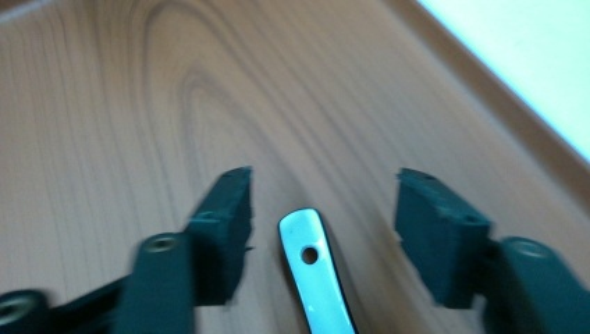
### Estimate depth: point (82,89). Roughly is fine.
Approx. 7 in.

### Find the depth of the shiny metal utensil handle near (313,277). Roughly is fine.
Approx. 4 in.

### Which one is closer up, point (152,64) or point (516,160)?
Point (516,160).

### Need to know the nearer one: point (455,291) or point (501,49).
Point (455,291).

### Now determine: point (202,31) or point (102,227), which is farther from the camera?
Point (202,31).

